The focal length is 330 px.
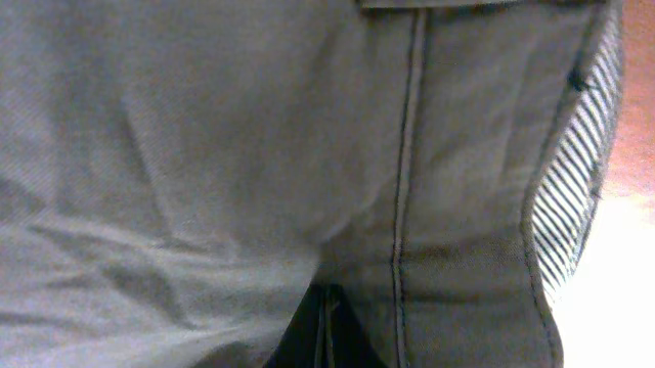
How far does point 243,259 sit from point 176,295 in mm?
26

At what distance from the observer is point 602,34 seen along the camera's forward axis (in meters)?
0.101

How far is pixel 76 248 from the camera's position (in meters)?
0.096

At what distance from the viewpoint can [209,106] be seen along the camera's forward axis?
0.088 meters

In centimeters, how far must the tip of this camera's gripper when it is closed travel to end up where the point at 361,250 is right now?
2.3

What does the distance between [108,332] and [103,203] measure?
48 millimetres

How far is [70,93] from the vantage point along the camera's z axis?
81mm

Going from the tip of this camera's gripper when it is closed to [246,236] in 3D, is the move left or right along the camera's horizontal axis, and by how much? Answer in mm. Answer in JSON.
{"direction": "left", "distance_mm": 25}

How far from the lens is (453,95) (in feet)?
0.320

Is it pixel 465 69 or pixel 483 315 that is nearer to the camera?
pixel 465 69

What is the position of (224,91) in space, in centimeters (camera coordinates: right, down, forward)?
(-2.7, -2.5, 8.7)

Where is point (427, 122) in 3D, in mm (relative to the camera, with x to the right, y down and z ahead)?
(29, -19, 99)

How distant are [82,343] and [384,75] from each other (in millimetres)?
129

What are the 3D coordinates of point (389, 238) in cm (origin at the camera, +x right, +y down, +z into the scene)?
(2.0, 1.8, 11.1)

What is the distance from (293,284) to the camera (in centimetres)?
11.2

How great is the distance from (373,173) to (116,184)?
0.242 ft

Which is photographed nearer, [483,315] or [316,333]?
[316,333]

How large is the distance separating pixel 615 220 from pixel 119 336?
0.204m

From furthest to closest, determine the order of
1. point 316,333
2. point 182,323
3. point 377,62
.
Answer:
point 182,323
point 377,62
point 316,333

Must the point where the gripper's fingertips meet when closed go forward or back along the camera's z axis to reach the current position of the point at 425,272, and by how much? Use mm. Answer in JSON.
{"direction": "forward", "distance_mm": 19}

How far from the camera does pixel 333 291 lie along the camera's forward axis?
86 millimetres

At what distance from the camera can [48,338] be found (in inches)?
4.15

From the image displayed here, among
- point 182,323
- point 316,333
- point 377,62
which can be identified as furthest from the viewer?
point 182,323

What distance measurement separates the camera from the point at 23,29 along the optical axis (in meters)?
0.073

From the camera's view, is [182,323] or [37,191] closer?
[37,191]

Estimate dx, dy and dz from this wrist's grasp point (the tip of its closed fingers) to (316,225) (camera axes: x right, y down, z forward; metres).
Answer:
(-0.003, -0.021, 0.012)

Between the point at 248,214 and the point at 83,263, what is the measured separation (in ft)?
0.167
